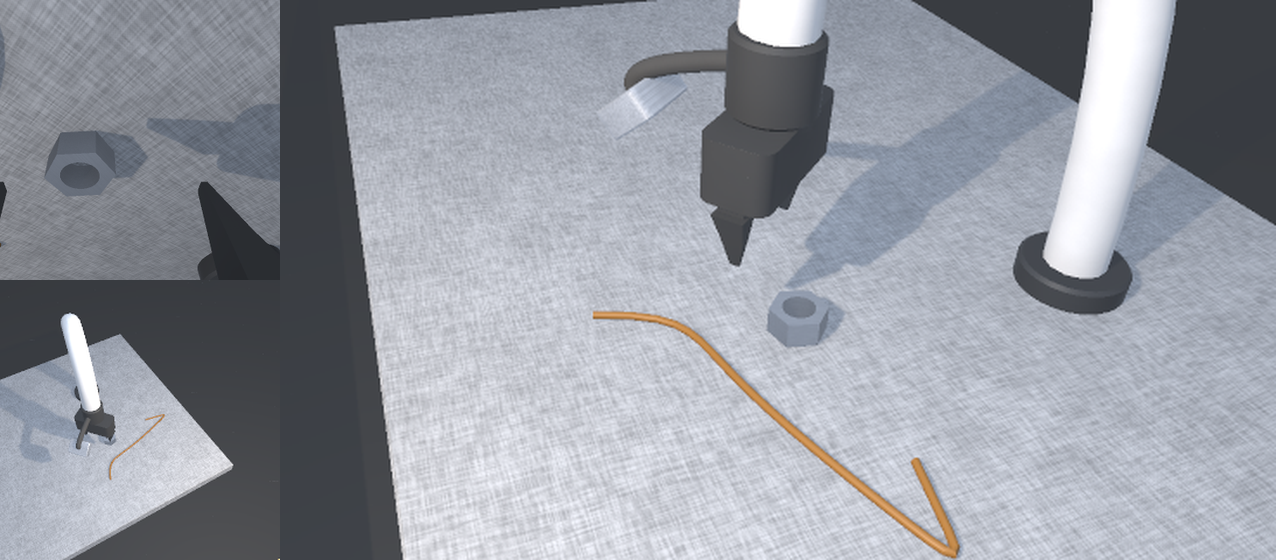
Input: What's the camera's distance to the nut located at (x=81, y=175)? In cm, please.
Output: 17.5
Input: Check: the spot at pixel (x=28, y=85) nearer than 7 centimeters to camera? (Y/N)
Output: N
Input: Looking at this photo, is the spot at pixel (x=131, y=26) or the spot at pixel (x=267, y=106) farther from where the picture was taken?
Output: spot at pixel (x=267, y=106)
Input: Find the depth of the spot at pixel (x=30, y=100). In cm, please.
Output: 14.3
Input: So how far is the nut located at (x=81, y=175) from the spot at pixel (x=198, y=211)? In cm, please.
Output: 11.4
Input: Tell me the distance from the camera to the spot at pixel (x=234, y=12). In cm, please.
Output: 12.8
